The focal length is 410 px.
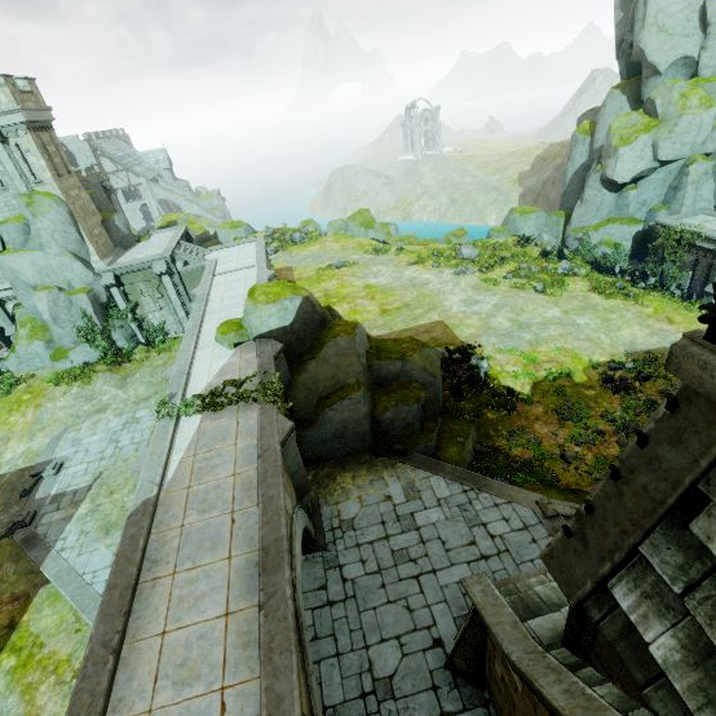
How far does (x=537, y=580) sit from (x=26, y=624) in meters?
17.8

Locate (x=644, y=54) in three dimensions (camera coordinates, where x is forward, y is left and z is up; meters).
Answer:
(28.29, -19.17, 20.34)

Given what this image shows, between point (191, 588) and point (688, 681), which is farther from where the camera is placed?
point (191, 588)

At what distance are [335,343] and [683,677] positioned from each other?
14.1m

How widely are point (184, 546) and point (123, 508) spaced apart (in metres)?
9.90

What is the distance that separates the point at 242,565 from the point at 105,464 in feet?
48.7

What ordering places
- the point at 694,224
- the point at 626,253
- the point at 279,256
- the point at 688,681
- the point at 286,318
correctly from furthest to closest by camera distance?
the point at 279,256 > the point at 626,253 > the point at 694,224 > the point at 286,318 > the point at 688,681

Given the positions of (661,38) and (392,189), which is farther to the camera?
(392,189)

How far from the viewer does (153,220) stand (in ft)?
219

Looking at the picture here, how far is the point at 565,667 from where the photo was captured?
6134mm

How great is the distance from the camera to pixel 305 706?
304 inches

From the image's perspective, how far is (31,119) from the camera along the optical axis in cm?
2347

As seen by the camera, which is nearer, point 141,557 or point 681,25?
point 141,557

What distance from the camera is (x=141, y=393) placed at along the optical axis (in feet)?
82.6

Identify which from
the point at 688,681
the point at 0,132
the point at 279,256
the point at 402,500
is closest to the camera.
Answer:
the point at 688,681

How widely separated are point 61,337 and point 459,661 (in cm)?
2869

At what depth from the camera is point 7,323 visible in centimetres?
2770

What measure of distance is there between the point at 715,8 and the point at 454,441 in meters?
30.9

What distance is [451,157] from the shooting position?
78260 mm

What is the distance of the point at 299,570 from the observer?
9933 millimetres

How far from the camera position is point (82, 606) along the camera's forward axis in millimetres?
14166

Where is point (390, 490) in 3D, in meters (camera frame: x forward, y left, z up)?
(16.28, -1.29, -5.21)

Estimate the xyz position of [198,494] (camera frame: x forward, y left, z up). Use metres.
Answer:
(11.30, 4.41, -3.76)
